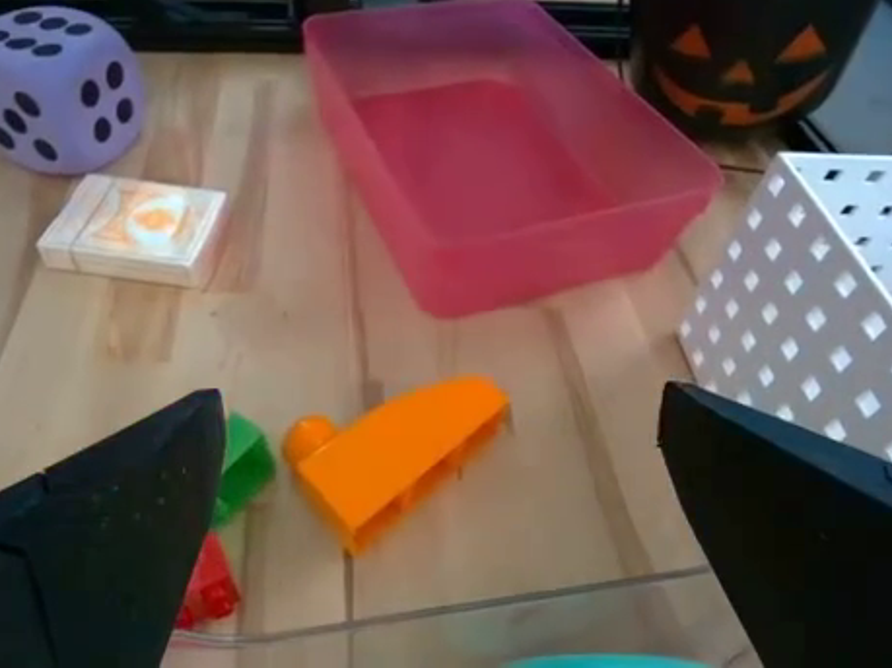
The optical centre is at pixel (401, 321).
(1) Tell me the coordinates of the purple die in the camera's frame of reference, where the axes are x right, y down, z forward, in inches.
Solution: (-8.2, -5.7, 14.6)
